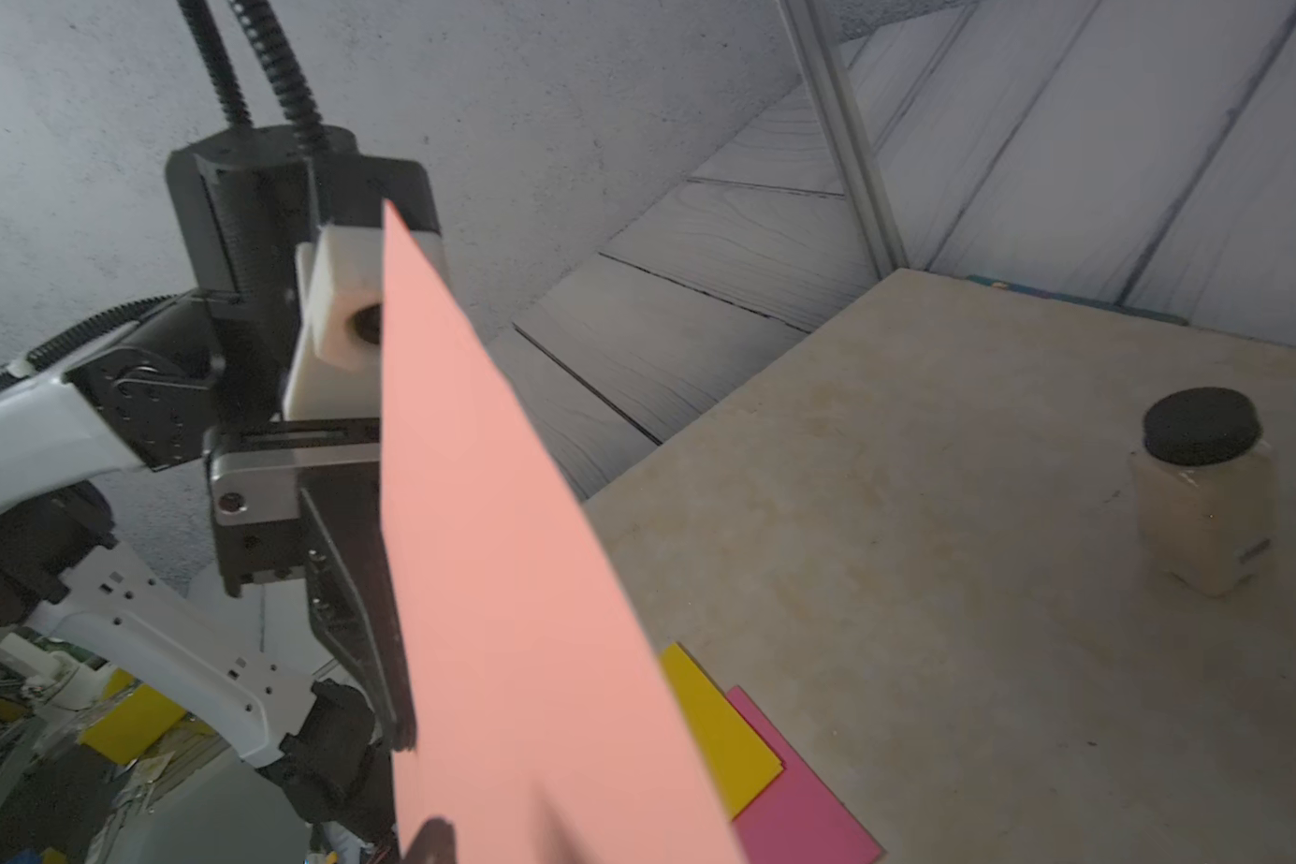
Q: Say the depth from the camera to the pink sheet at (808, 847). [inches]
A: Around 15 in
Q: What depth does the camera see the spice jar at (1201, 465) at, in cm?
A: Around 31 cm
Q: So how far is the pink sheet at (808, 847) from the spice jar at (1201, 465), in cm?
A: Around 28 cm
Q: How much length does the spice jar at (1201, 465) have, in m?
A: Around 0.11 m
